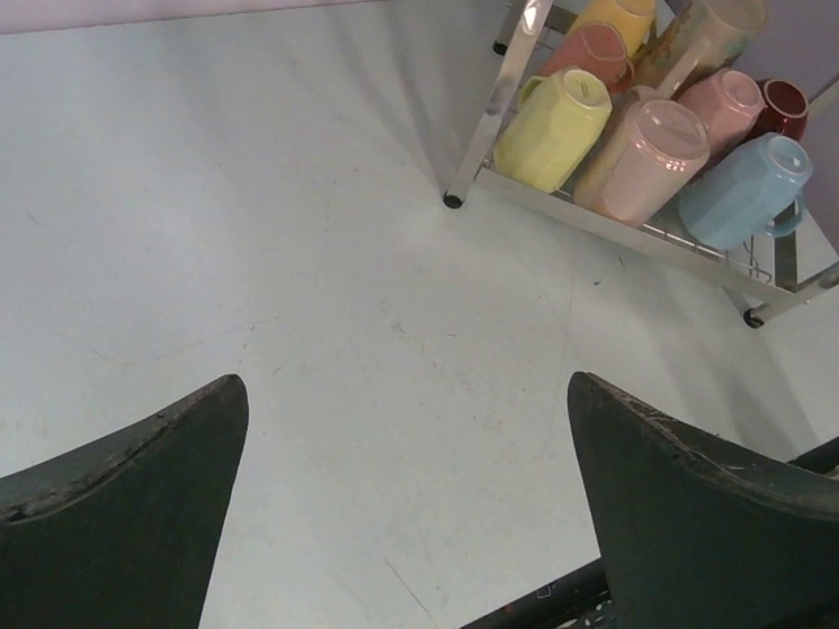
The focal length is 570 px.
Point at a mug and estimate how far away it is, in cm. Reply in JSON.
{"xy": [551, 134], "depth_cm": 52.4}
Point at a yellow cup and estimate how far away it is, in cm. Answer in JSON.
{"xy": [632, 26], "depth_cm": 59.8}
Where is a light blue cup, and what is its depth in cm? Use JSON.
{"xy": [751, 186], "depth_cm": 54.9}
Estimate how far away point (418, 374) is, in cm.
54.5
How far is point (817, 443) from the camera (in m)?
0.61
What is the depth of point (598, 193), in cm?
56.6
